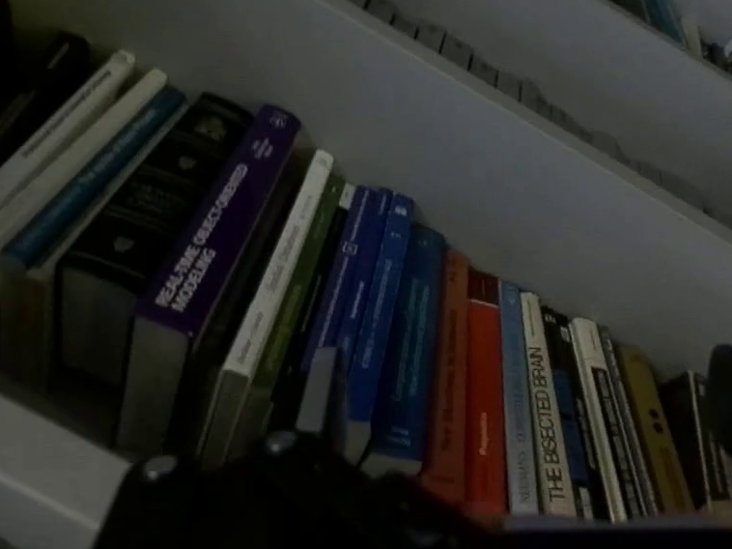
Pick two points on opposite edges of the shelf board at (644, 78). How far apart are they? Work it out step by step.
True span ≈ 12.5 cm
Edges: (611, 132), (669, 39)
Apparent span = √((669 - 611)² + (132 - 39)²) = 110 px
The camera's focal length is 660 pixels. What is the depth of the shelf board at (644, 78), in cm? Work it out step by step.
Distance = focal length · true span / apparent span = 660 · 12.5 / 110 = 75.0 cm
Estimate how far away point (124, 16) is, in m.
0.556
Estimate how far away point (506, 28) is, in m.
0.803
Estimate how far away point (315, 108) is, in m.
0.552
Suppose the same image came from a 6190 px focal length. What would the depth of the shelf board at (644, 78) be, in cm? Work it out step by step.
Distance = focal length · true span / apparent span = 6190 · 12.5 / 110 = 703.4 cm
